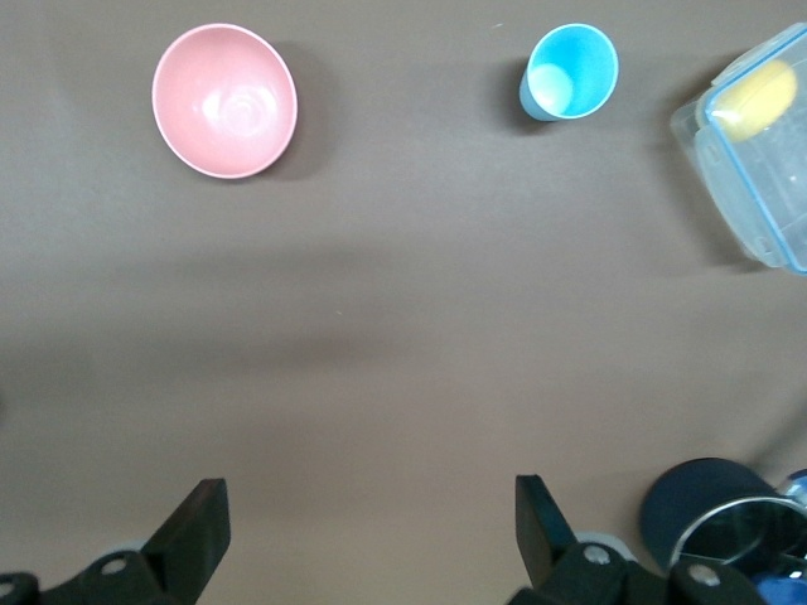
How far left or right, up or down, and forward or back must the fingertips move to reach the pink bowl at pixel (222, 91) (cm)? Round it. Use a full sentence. Getting the fingertips onto the pink bowl at pixel (222, 91) requires moving 17 cm to the left, 23 cm up and 35 cm forward.
